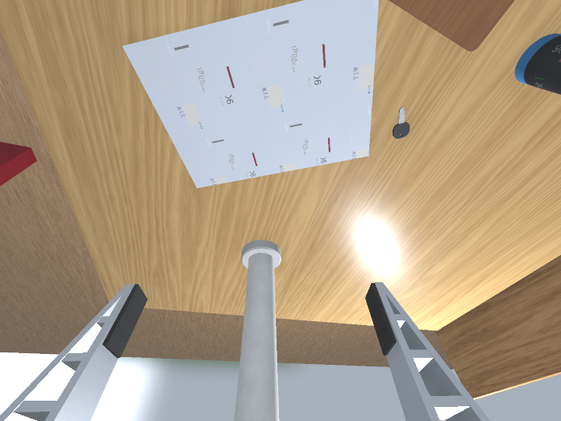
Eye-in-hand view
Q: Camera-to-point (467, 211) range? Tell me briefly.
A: 0.486 m or so.
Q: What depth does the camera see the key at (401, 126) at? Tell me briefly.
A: Around 0.357 m.
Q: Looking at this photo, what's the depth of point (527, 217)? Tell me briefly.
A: It's roughly 0.504 m from the lens.
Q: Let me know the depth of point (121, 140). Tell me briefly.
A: It's about 0.355 m away.
